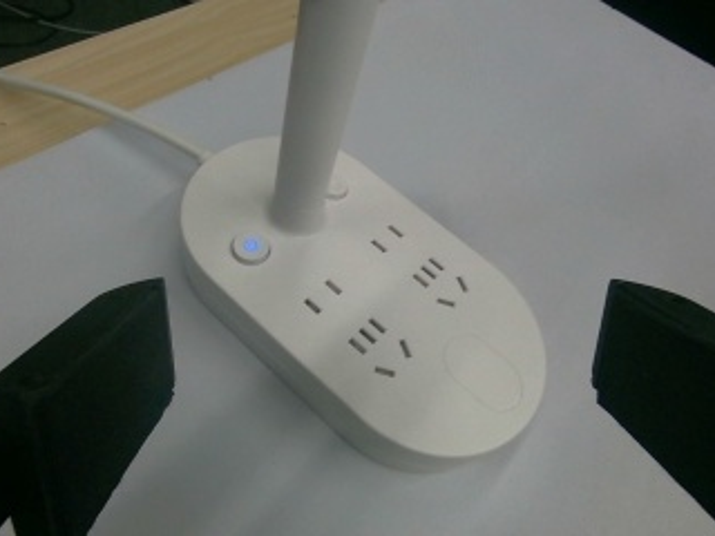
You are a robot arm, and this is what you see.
1. So how far is pixel column 512, row 97 from pixel column 405, row 70? Report lengths in m. Round it. Answer in JSON.
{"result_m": 0.08}
2. Where in the image can you see the pole? Answer in JSON.
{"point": [320, 115]}
3. Is the wooden strip located at column 1, row 123 located more distant from the camera compared to pixel column 709, row 465? Answer in JSON.
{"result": true}
